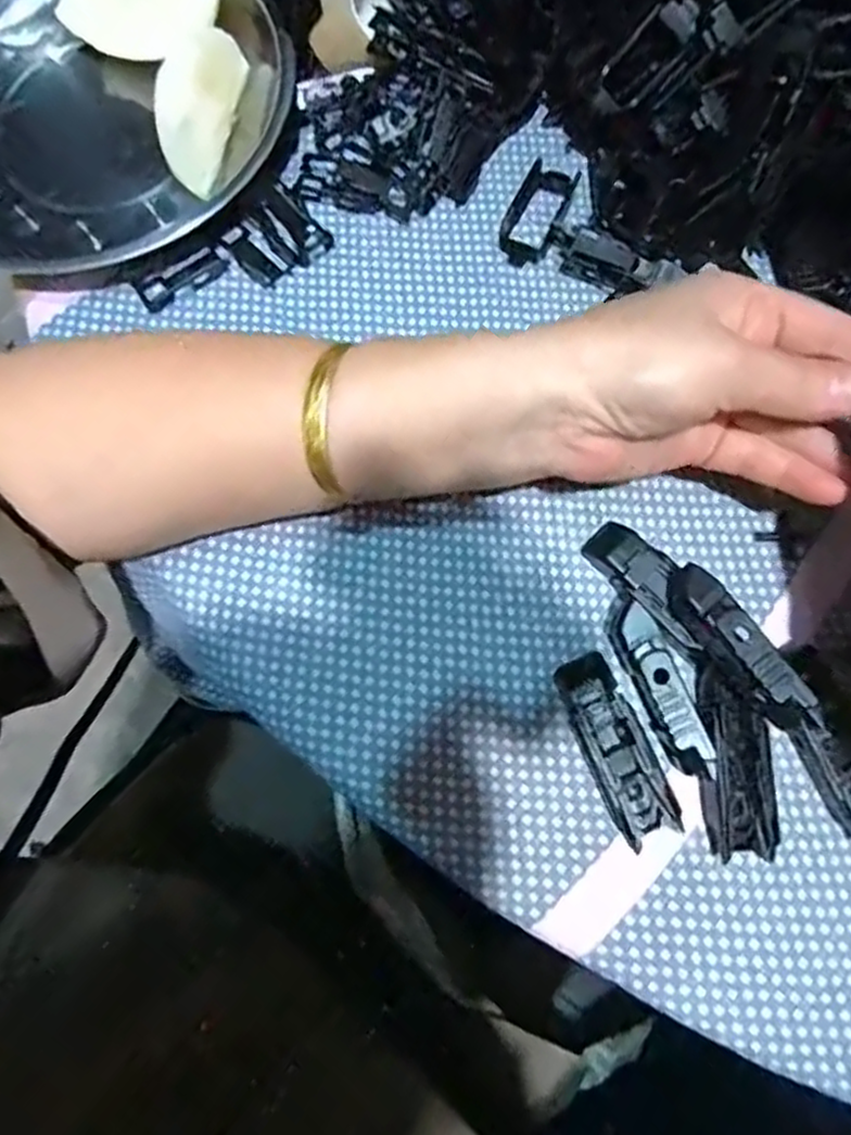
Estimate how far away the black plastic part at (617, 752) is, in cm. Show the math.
Opposite edges: (574, 659), (653, 830)
Real size ≈ 6.8 cm
Apparent size = sqrt((653 - 574)^2 + (830 - 659)^2) = 188 px
Focal length ≈ 740 px
Depth = focal length * real size / apparent size = 740 * 6.8 / 188 = 26.8 cm
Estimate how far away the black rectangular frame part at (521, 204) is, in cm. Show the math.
Opposite edges: (559, 171), (512, 265)
Real size ≈ 4.7 cm
Apparent size = sqrt((559 - 512)^2 + (265 - 171)^2) = 105 px
Depth = focal length * real size / apparent size = 740 * 4.7 / 105 = 33.1 cm
